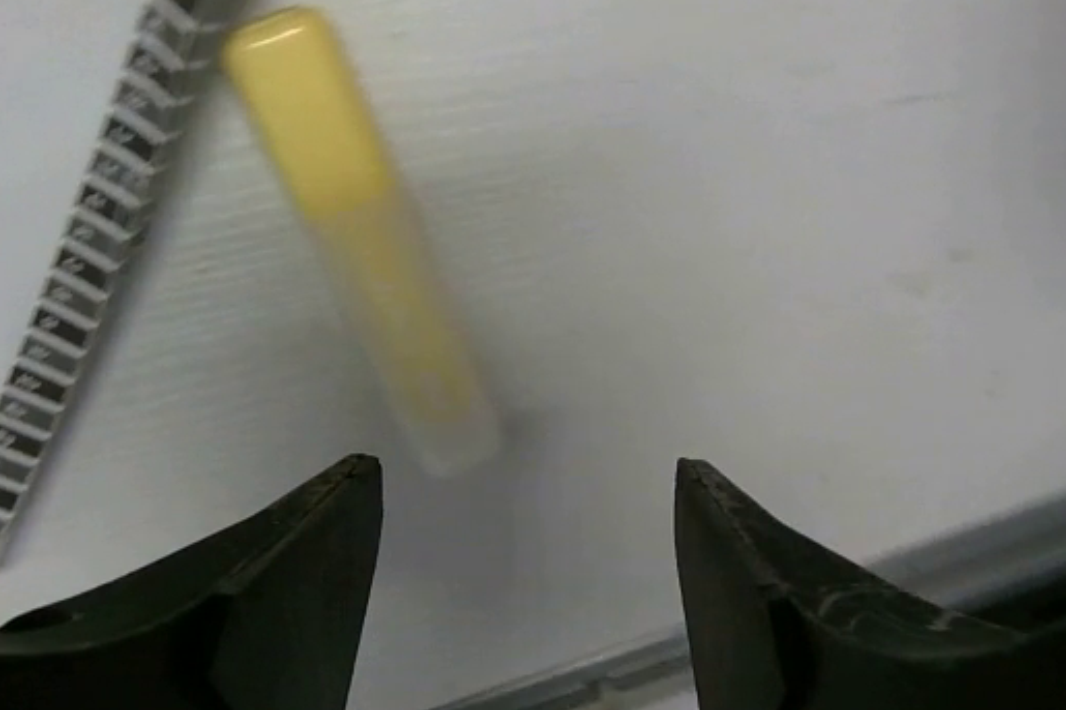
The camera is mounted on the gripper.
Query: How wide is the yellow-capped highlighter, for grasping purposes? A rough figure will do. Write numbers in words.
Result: Twenty-four millimetres
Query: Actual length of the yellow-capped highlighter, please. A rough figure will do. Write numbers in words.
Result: One hundred twenty-two millimetres
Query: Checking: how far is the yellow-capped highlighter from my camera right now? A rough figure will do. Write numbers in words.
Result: One hundred sixty-seven millimetres
